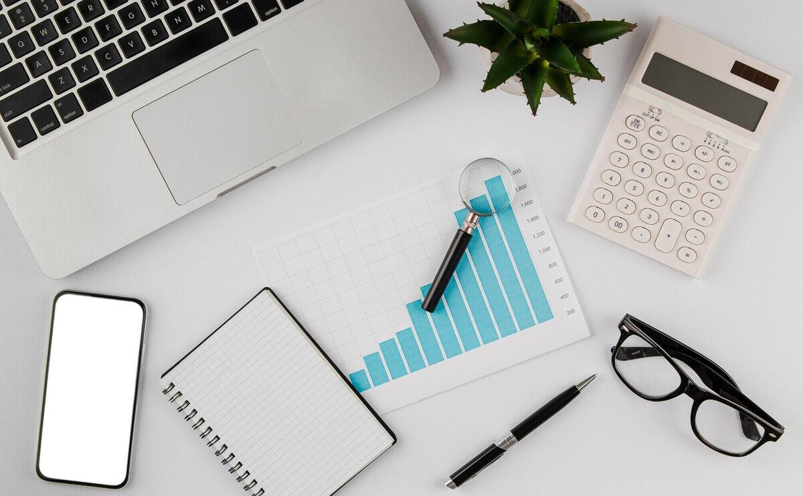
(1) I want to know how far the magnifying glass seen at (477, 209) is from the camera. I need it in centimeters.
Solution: 61.2 cm
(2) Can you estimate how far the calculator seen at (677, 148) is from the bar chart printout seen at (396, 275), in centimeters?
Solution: 23.2 cm
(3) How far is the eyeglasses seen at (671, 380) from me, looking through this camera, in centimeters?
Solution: 61.0 cm
